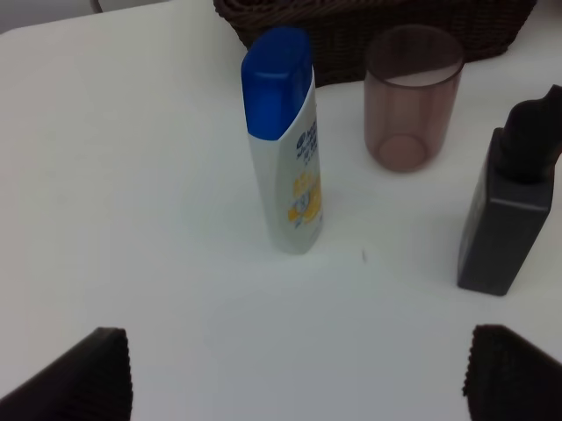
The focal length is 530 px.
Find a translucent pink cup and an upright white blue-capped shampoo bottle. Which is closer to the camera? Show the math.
Translucent pink cup: pixel (413, 97), depth ≈ 37.6 cm
Upright white blue-capped shampoo bottle: pixel (285, 141), depth ≈ 32.0 cm
Comparison: 32.0 < 37.6
Answer: upright white blue-capped shampoo bottle
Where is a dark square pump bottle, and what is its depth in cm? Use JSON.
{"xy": [509, 220], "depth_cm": 30.5}
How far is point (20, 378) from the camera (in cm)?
38.1
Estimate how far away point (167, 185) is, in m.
0.47
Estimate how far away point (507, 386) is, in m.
0.10
